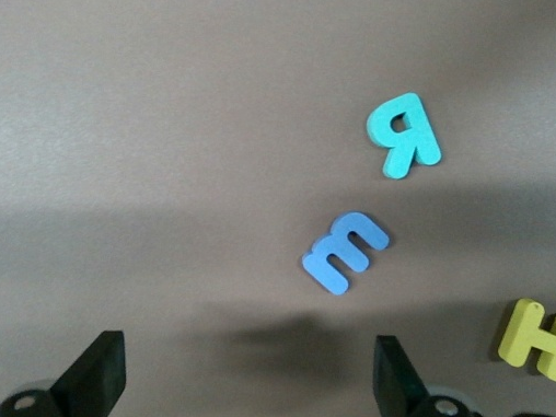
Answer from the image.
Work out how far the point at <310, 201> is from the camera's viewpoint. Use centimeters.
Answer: Depth: 19.9 cm.
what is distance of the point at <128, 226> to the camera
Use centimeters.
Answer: It's about 19.8 cm away.
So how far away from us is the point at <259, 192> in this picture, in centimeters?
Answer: Its depth is about 19.8 cm.
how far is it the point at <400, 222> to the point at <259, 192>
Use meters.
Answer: Best guess: 0.068 m.
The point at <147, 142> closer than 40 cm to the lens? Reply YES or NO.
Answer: YES
